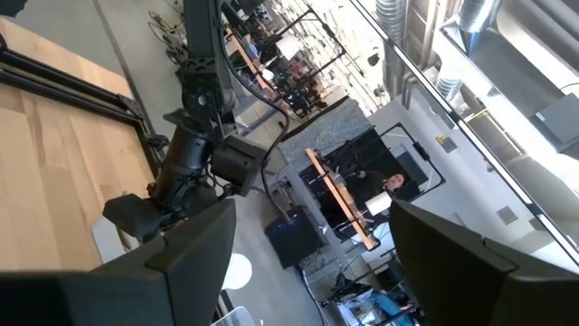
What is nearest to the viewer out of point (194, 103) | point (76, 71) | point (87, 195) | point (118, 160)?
point (194, 103)

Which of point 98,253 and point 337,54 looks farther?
point 337,54

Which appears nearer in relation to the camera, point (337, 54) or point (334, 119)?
point (334, 119)

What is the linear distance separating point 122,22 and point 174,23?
147.3 cm

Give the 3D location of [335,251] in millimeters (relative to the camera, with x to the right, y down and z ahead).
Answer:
(507, 956, 3156)

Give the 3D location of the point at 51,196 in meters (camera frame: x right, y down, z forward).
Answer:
(-0.364, 0.052, 0.448)

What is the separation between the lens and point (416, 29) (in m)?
3.643

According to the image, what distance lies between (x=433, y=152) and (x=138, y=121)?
3.787 metres

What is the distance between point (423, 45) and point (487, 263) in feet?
13.527

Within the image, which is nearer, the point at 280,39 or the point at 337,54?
the point at 280,39

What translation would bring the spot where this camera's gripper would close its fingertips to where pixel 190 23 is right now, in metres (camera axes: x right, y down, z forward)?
(-0.134, -0.194, 0.261)

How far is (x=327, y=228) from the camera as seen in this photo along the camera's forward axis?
10.413ft

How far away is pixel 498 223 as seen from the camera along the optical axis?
3424 millimetres

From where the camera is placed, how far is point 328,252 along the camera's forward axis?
3.445 m

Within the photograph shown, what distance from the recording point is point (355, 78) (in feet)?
13.825

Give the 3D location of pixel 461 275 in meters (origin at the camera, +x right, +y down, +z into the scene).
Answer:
(0.042, 0.027, 0.070)

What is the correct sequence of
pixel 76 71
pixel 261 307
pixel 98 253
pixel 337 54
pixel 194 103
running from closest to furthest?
pixel 194 103
pixel 98 253
pixel 76 71
pixel 261 307
pixel 337 54

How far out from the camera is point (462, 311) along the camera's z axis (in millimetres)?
70

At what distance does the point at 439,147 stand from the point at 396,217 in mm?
4146

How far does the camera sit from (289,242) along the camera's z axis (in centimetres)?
315.1

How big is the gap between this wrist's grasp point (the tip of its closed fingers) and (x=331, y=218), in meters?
3.213

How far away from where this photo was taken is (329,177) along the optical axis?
3.301 m

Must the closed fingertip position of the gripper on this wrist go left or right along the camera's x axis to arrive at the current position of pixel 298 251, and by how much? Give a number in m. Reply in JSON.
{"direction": "right", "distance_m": 0.105}

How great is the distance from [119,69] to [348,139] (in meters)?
2.494

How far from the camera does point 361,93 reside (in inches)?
166.26

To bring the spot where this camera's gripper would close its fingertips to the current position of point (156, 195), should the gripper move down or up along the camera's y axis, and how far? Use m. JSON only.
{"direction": "down", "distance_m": 0.029}

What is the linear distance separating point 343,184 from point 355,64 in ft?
6.265
